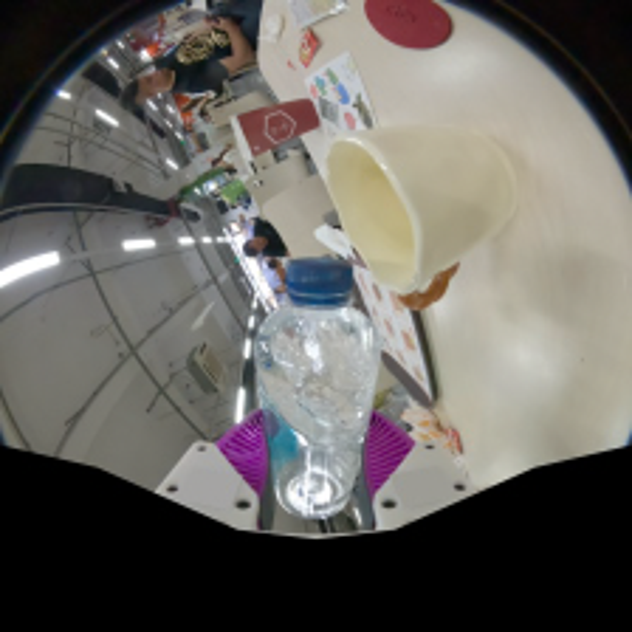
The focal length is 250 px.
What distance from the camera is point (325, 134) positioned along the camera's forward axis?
306 mm

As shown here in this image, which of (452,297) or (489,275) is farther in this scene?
(452,297)

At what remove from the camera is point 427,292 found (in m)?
0.18

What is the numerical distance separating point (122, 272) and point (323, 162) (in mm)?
4669

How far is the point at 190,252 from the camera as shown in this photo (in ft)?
20.80

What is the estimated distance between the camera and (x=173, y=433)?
3304mm

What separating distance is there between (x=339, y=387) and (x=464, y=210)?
89mm

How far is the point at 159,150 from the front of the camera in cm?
497.1

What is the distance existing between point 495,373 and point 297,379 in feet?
0.80

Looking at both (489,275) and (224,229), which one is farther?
(224,229)

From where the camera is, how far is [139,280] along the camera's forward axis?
3.85m

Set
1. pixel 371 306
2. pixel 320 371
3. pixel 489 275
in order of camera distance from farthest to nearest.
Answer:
1. pixel 371 306
2. pixel 489 275
3. pixel 320 371

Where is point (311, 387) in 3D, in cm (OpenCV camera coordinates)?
(-0.2, 2.7, 8.8)

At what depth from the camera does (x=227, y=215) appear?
678.3 centimetres

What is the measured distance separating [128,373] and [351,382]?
4.03 metres

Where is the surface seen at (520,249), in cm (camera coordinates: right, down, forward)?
(14.3, -4.6, 12.3)

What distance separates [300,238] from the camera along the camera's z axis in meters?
0.71
